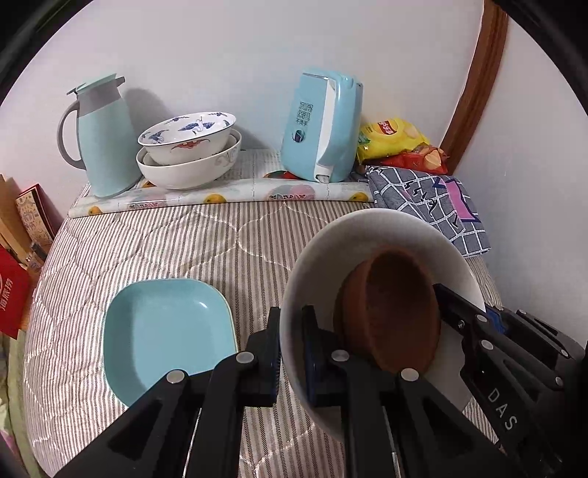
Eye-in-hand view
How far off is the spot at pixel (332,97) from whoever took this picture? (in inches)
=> 10.8
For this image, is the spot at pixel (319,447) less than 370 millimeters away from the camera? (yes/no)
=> Yes
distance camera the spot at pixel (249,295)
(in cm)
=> 26.9
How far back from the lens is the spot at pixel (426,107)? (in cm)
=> 42.2
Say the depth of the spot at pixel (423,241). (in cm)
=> 12.3
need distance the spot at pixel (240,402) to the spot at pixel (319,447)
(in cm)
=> 19.4
